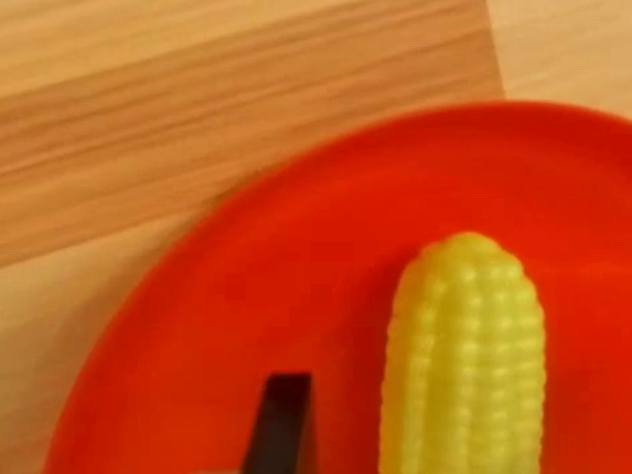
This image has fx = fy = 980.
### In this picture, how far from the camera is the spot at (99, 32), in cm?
21 centimetres

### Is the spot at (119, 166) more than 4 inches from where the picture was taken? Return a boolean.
true

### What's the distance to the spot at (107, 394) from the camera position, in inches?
9 inches

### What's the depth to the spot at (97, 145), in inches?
8 inches

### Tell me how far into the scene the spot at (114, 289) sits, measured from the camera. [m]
0.22 metres

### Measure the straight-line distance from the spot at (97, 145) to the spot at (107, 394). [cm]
5 centimetres

